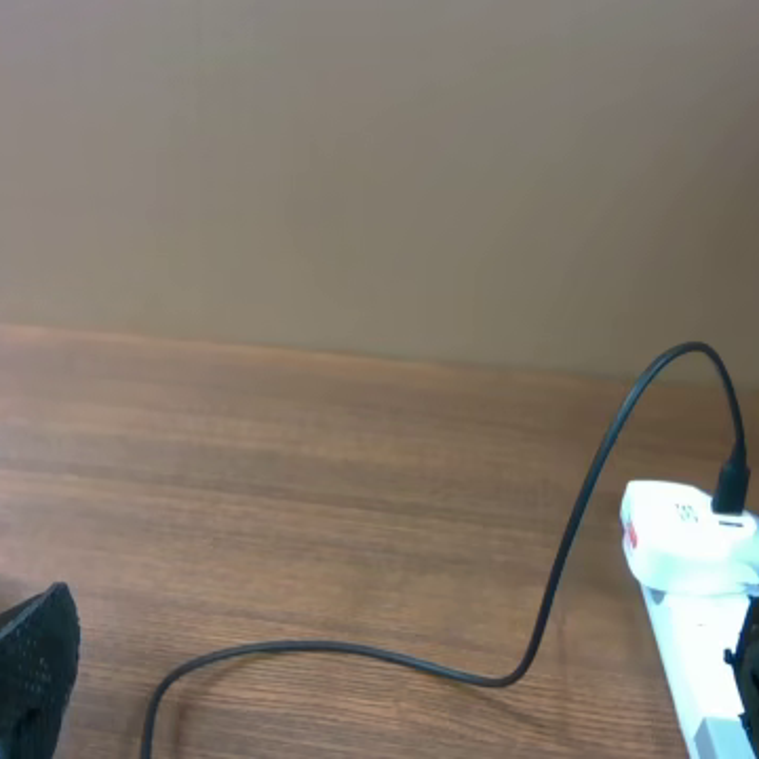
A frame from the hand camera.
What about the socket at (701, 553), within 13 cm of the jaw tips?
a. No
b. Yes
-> a
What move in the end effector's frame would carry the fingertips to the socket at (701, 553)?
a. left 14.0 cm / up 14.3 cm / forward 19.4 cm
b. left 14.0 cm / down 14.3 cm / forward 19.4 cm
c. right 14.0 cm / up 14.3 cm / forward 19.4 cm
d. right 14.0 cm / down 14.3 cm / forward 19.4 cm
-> d
